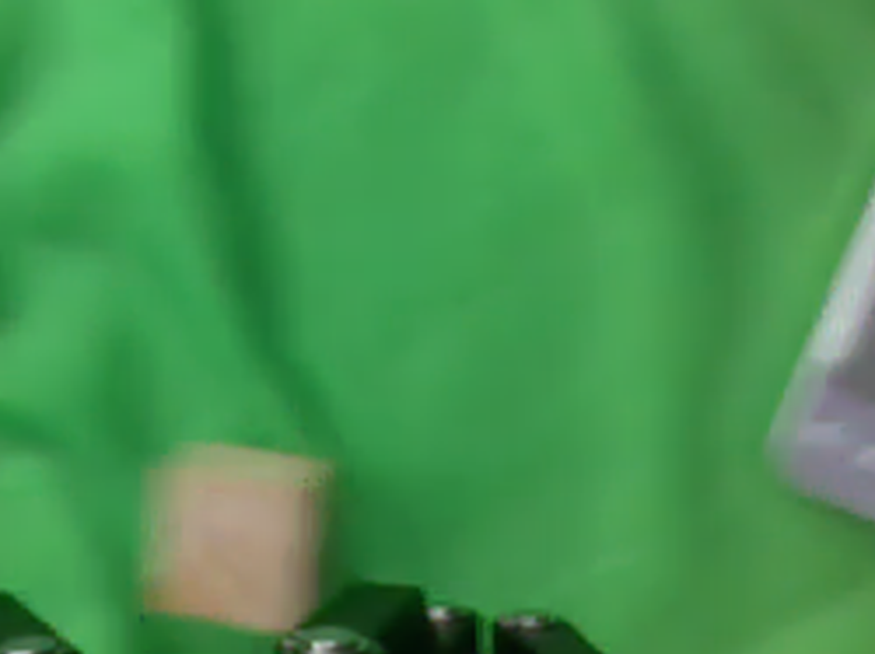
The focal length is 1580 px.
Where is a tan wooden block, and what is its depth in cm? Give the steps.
Position in the image: (239, 501)
Edge pixels: (227, 624), (245, 450)
Size in the image = √((245 − 227)² + (624 − 450)²) = 175 px
True size ≈ 3.6 cm
Depth = focal length × true size / size in the image = 1580 × 3.6 / 175 = 32.5 cm
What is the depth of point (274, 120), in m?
0.353
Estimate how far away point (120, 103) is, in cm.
35.5
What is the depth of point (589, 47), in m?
0.346
